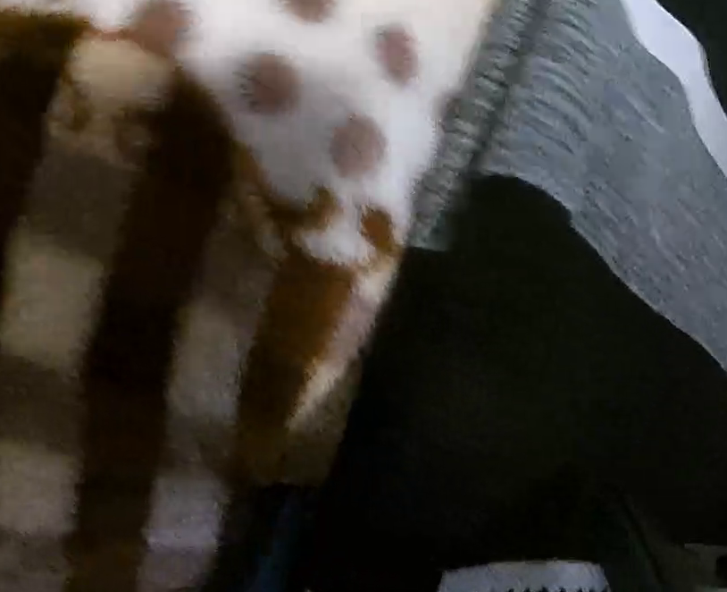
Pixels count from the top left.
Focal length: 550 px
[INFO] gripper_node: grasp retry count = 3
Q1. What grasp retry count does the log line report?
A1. The log line reports a grasp retry count of 3.

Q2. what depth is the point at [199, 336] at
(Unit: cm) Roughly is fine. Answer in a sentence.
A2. That's 10 cm.

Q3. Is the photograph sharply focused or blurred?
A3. The photograph is noticeably blurred.

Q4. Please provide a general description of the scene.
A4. The view is a close and dim one, filled largely with what appear to be soft fabrics. On the left is a material with brown stripes and pale checks beside a whitish area with dusky pink dots. On the right are a black area and a grey textured surface, with a white patch at the upper corner.

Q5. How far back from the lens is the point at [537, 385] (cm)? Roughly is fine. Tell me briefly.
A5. About 12 cm from the camera.

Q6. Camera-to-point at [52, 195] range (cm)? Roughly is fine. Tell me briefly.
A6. 8 cm from the camera.

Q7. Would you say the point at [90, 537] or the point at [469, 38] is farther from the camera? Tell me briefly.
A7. The point at [469, 38], by depth.

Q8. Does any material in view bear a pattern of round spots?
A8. Yes, a pale material bears a pattern of round spots.

